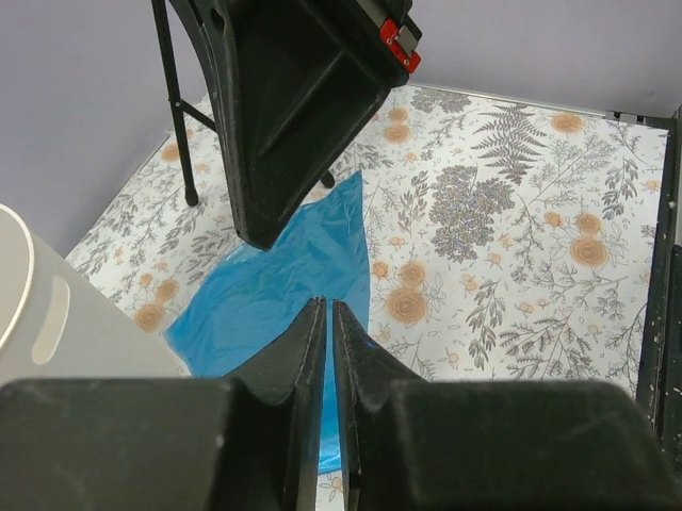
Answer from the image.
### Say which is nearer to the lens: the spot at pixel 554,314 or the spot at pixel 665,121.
The spot at pixel 554,314

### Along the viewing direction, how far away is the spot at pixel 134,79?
63.0 centimetres

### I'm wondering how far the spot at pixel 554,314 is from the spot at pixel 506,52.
39.7 centimetres

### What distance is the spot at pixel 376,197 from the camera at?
56.2 centimetres

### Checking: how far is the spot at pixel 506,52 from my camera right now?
60.6 centimetres

